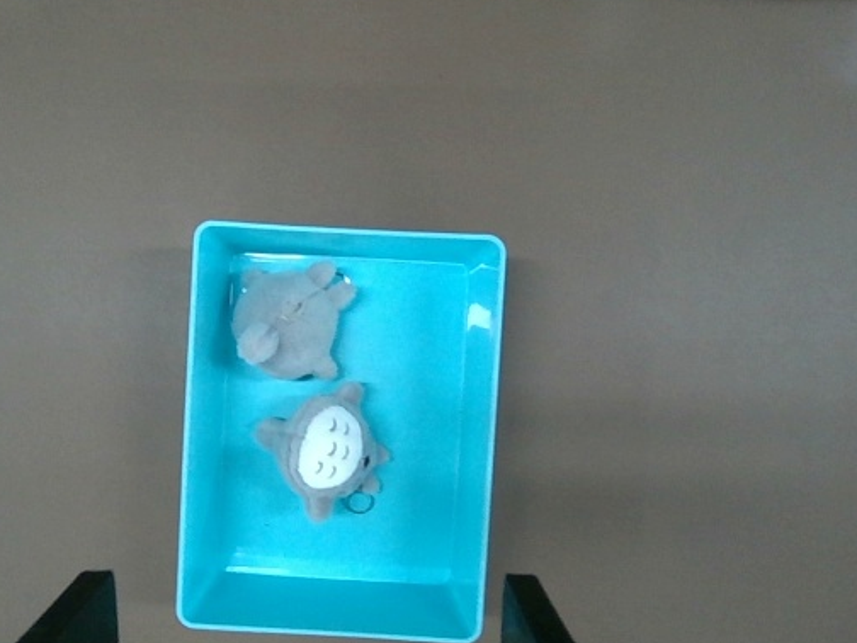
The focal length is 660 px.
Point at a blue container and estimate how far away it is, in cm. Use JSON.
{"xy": [391, 572], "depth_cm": 61.6}
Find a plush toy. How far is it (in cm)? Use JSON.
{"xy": [286, 313], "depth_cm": 54.3}
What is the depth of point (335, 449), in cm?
54.6
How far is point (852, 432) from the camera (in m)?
0.607
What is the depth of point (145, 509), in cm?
61.3
